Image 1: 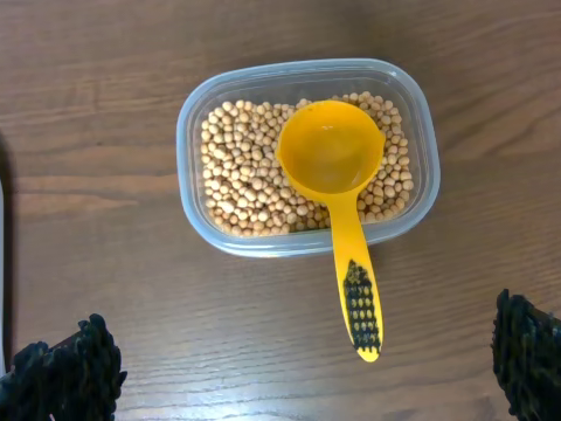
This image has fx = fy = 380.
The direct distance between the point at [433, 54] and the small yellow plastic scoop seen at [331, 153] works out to 158 millimetres.
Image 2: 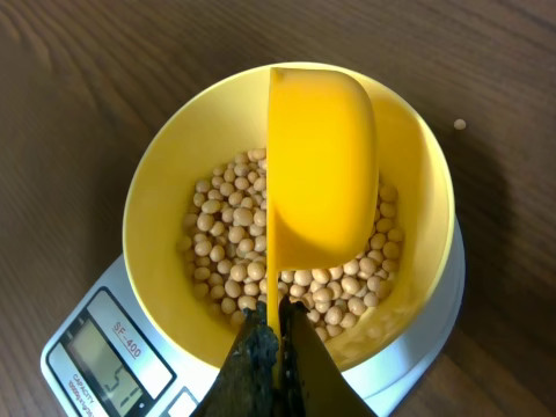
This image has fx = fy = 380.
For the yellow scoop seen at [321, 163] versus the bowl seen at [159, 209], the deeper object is the bowl.
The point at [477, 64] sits 228 millimetres from the camera.
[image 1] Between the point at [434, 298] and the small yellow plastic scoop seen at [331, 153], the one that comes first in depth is the small yellow plastic scoop seen at [331, 153].
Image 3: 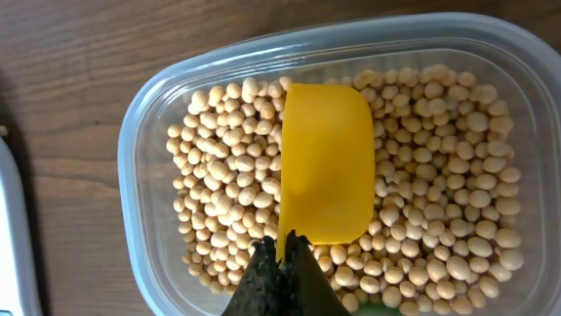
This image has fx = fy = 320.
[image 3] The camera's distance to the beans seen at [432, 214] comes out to 120 millimetres.
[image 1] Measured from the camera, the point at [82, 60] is 324 millimetres away.
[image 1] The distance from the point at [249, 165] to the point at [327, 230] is 71 millimetres.
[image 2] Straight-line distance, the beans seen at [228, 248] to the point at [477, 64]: 186 millimetres.
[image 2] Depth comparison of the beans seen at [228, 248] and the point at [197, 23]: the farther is the point at [197, 23].
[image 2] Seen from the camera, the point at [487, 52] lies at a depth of 229 millimetres.
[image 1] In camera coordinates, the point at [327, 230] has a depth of 234 millimetres.
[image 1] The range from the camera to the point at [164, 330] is 289 millimetres.
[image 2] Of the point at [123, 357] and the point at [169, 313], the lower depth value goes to the point at [169, 313].
